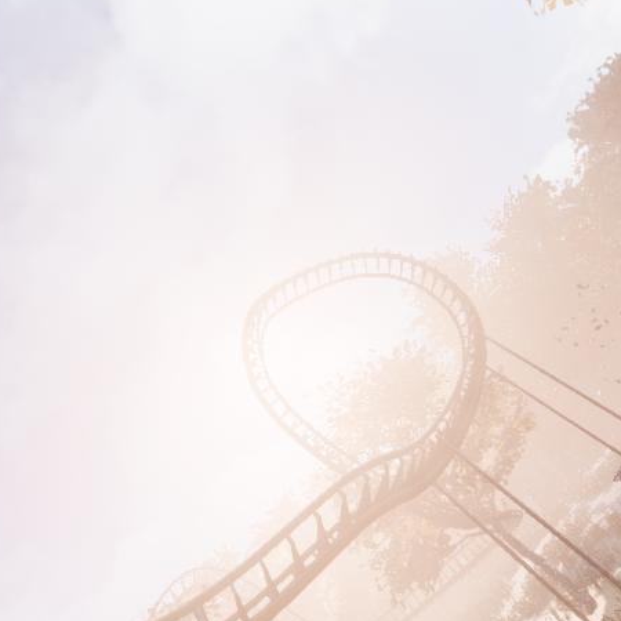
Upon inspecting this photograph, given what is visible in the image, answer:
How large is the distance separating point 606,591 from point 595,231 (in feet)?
168

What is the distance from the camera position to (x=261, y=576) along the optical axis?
70.5m

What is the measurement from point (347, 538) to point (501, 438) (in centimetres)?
2057

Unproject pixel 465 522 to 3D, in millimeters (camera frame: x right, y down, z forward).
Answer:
(9264, 12363, 26715)

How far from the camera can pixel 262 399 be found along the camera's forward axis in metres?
25.6

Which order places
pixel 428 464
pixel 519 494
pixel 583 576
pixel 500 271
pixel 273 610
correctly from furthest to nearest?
pixel 519 494
pixel 500 271
pixel 583 576
pixel 428 464
pixel 273 610

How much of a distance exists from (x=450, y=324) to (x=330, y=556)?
67.3 metres

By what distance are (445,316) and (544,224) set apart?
22852mm

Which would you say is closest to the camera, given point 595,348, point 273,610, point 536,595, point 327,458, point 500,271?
point 273,610

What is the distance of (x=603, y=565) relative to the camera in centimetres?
2913

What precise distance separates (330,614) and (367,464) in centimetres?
7201

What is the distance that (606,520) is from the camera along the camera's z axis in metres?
33.4

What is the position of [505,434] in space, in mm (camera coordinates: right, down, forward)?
(13708, 8485, 30852)

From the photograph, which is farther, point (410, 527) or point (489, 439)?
point (489, 439)

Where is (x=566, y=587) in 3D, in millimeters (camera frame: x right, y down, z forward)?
(14855, 15818, 26087)

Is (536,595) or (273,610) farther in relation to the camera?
(536,595)

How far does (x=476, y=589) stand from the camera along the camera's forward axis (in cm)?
6378

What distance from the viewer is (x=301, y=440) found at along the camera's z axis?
83.4 ft

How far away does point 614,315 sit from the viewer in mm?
58202

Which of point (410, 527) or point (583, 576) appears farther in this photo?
point (583, 576)

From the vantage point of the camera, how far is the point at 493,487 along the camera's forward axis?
34311mm

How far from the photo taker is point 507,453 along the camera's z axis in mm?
30633

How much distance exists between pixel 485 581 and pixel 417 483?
184ft
